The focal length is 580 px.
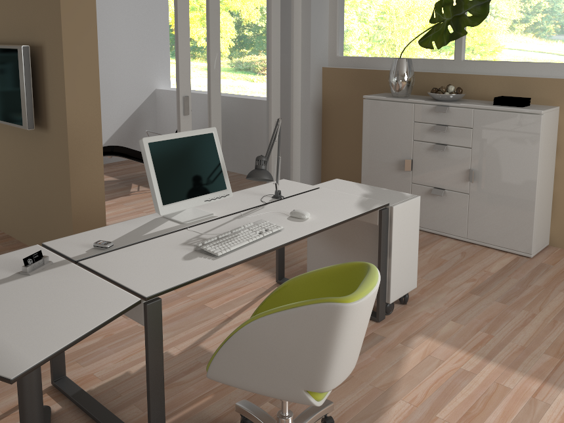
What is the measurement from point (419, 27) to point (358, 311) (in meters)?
3.79

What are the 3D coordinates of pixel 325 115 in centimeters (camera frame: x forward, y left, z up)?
(579, -45, 96)

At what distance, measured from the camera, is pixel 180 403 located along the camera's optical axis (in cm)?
272

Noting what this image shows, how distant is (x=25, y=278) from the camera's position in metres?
2.27

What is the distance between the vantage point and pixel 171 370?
2963 mm

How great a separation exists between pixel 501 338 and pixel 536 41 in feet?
7.93

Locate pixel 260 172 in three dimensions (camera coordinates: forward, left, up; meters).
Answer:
(2.85, 0.11, 0.19)

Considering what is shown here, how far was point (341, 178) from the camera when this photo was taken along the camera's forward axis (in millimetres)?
5831

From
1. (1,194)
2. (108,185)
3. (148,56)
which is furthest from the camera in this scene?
(148,56)

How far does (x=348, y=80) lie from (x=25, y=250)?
371 cm

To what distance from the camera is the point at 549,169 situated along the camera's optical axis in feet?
14.2

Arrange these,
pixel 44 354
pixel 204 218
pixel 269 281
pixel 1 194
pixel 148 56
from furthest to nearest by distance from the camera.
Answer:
pixel 148 56
pixel 1 194
pixel 269 281
pixel 204 218
pixel 44 354

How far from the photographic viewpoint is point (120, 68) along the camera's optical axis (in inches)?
283

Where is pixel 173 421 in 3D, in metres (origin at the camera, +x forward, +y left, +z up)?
(2.60, 0.46, -0.88)

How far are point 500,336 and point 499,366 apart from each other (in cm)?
31

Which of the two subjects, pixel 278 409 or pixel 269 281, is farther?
pixel 269 281

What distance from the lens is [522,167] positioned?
4.19 metres

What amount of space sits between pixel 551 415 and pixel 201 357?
64.2 inches

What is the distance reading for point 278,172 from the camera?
3.28 m

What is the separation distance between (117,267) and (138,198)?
3578 mm

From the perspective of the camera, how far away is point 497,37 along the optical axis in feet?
14.9

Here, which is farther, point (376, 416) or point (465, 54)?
point (465, 54)

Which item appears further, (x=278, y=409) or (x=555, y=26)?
(x=555, y=26)
